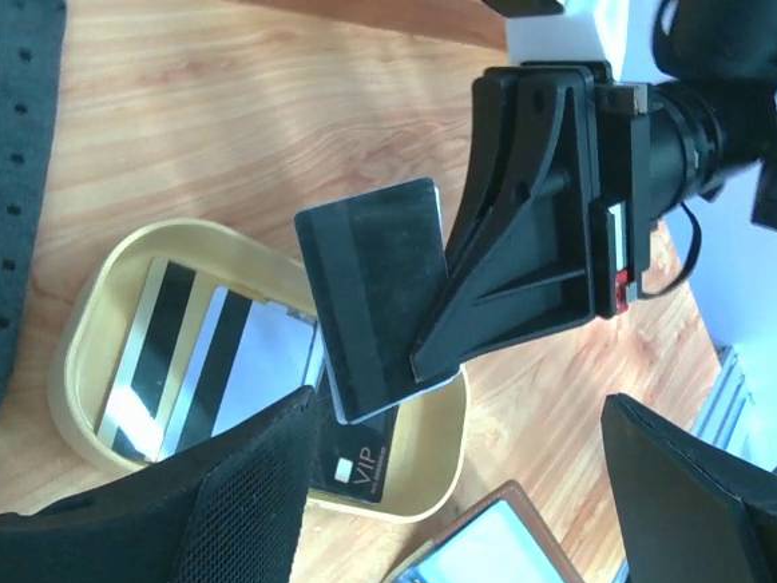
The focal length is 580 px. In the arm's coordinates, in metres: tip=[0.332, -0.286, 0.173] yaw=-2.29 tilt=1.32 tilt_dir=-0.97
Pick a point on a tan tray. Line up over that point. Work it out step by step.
Tan tray: pixel (206, 246)
Going straight down, the gripper lands at: (213, 450)
Offset right in the image ≈ -0.028 m
Offset up in the image ≈ 0.082 m
Image right, in the arm's axes = (cos(yaw), sin(yaw)) = (cos(-2.29), sin(-2.29)) = (-0.659, -0.752)
Image up, in the arm's axes = (-sin(yaw), cos(yaw)) = (0.752, -0.659)
Move = offset right × image right + offset up × image up = -0.028 × (-0.659, -0.752) + 0.082 × (0.752, -0.659) = (0.080, -0.033) m
Goal = tip + move = (0.332, -0.286) + (0.080, -0.033) = (0.412, -0.319) m
Distance to move = √(0.080² + (-0.033)²) = 0.087 m
Lined up to begin with (within 0.02 m)? 0.087 ≥ 0.02, so no
